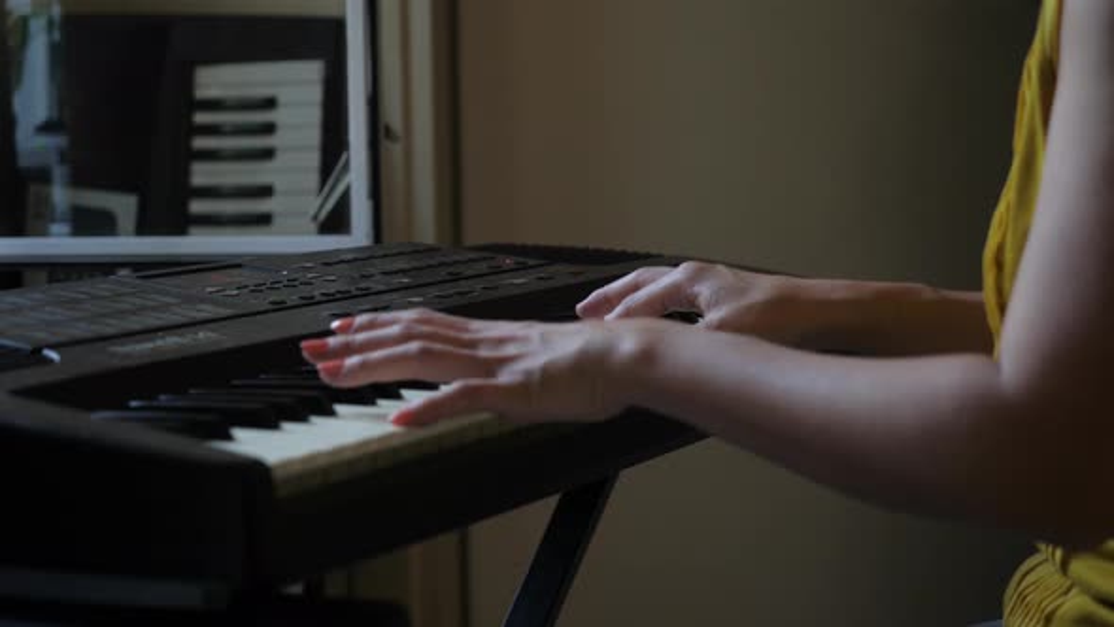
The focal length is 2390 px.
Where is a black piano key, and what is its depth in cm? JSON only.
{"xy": [218, 408], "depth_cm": 124.0}
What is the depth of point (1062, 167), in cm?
121.7
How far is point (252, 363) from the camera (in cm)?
136.5
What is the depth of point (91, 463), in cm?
113.4
